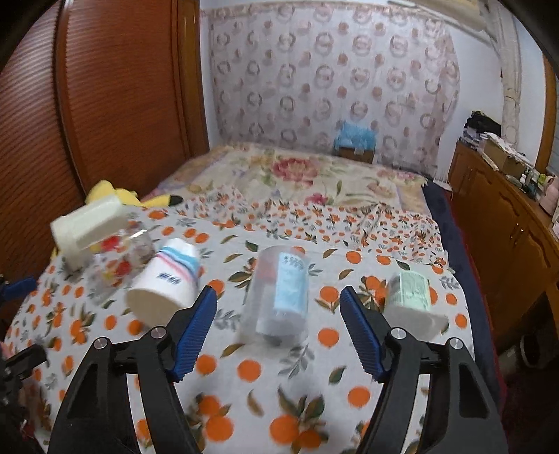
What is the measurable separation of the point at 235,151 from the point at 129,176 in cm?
66.7

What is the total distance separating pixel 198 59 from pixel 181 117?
1055mm

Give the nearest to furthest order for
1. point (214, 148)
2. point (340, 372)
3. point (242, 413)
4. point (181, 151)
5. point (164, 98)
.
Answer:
point (242, 413)
point (340, 372)
point (164, 98)
point (181, 151)
point (214, 148)

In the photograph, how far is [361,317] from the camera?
8.6 cm

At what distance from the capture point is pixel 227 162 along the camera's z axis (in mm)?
1128

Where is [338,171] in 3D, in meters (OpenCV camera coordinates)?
(0.323, -0.349, 1.105)

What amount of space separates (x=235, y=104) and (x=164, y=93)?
1123 mm

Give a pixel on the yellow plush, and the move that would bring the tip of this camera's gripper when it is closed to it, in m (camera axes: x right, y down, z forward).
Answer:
(115,196), offset (-0.274, -0.103, 0.152)

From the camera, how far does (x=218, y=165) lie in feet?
3.56

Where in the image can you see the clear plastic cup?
(280,297)

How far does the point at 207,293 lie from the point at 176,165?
128.8 centimetres

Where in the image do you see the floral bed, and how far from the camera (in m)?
(297, 178), 1.032 m

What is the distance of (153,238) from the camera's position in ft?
0.99

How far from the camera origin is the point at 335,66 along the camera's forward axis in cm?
136.8

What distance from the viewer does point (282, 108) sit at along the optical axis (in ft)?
5.77

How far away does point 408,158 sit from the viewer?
1.60 meters

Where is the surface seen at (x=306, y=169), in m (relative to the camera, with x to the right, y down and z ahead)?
(0.151, -0.358, 1.118)

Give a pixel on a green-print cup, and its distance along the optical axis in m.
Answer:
[411, 300], 0.152 m

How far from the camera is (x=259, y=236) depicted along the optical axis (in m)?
0.30

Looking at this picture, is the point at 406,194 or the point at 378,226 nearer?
the point at 378,226

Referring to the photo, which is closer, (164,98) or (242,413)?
(242,413)
